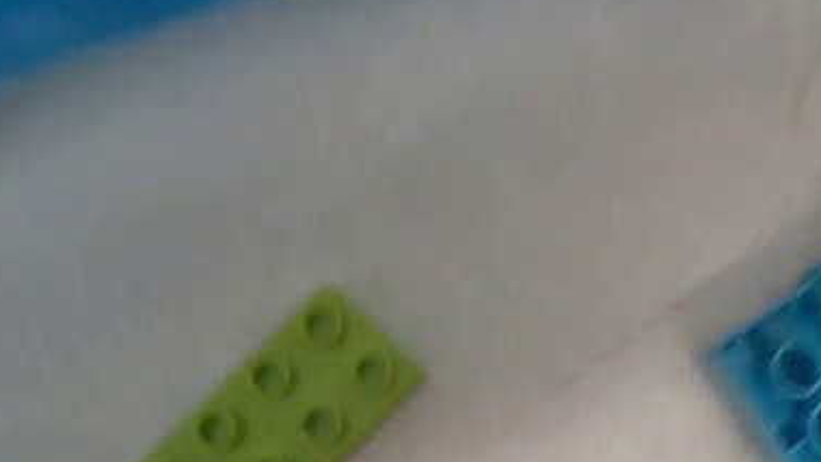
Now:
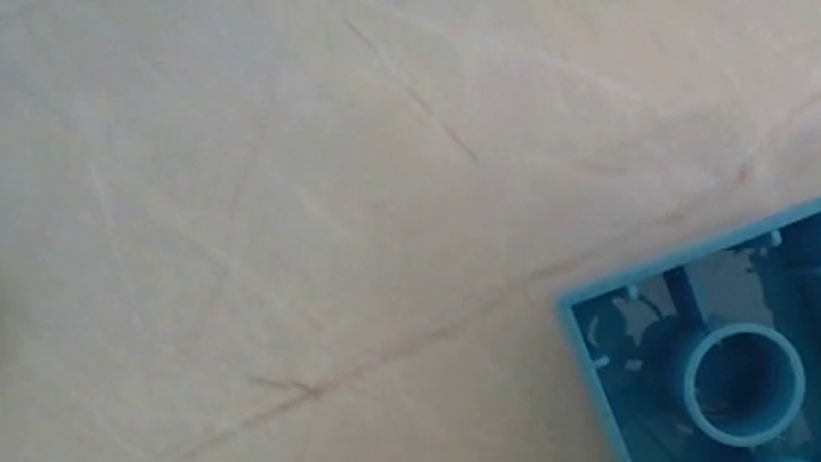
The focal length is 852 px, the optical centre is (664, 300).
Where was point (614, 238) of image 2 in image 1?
[696, 288]
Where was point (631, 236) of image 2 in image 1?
[704, 286]
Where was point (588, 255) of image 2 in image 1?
[685, 298]
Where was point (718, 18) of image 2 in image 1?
[725, 177]
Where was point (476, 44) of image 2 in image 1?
[616, 209]
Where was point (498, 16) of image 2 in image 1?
[624, 194]
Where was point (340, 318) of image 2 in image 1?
[575, 345]
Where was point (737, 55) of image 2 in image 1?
[738, 193]
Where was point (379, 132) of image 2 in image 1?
[579, 256]
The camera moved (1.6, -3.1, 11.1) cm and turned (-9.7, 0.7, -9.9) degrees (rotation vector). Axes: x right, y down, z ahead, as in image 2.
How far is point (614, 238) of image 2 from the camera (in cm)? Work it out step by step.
Same point in image 1: (696, 288)
Lens distortion: small
Without the rotation = (696, 288) rotated by (9.7, -0.7, 9.9) degrees = (700, 148)
Parallax in y = 148 − 238 = -90 px
Pixels from centre = 148 − 300 = -152 px
Depth = (focal length × move down − pixels from centre × move ahead) / parallax = (852 × (-3.1) − (-152) × 11.1) / (-90) = (-2641.2 − (-1687.2)) / (-90) = -954 / (-90) = 10.6 cm
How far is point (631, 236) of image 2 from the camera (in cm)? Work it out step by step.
Same point in image 1: (704, 286)
Lens distortion: small
Without the rotation = (704, 286) rotated by (9.7, -0.7, 9.9) degrees = (709, 147)
Parallax in y = 147 − 236 = -89 px
Pixels from centre = 147 − 300 = -153 px
Depth = (focal length × move down − pixels from centre × move ahead) / parallax = (852 × (-3.1) − (-153) × 11.1) / (-89) = (-2641.2 − (-1698.3)) / (-89) = -942.9 / (-89) = 10.6 cm
